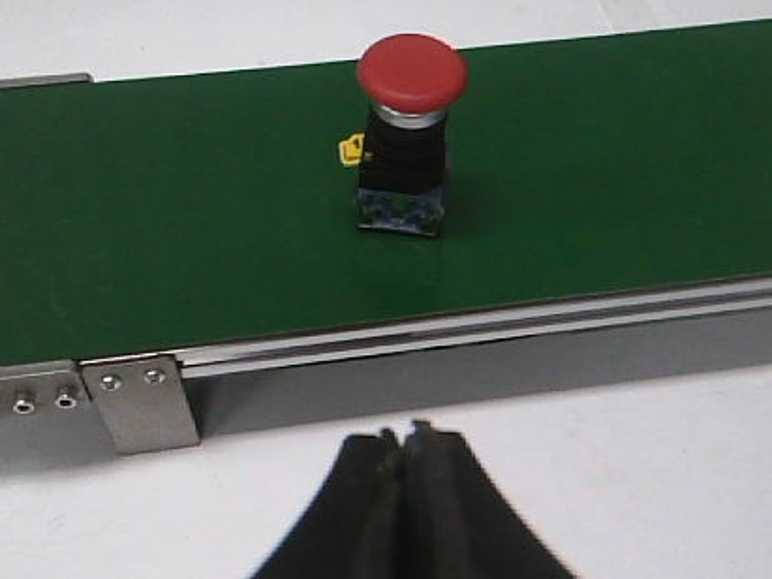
1. Set the gripper width for the red button at pixel (410, 74): how wide is it?
about 3.9cm
